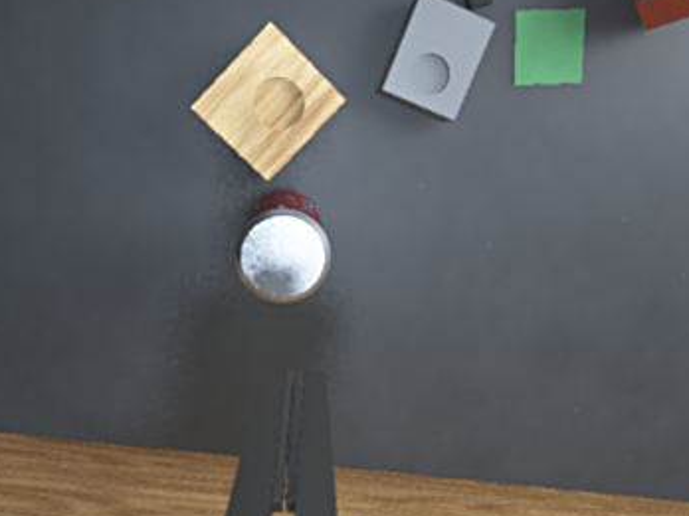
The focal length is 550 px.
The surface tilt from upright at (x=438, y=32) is 90°.
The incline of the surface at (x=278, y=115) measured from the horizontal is 1°.
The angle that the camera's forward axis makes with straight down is 13°.
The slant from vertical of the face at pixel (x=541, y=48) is 90°.
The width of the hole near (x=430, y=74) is 3 centimeters.
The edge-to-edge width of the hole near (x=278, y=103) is 3 centimeters.
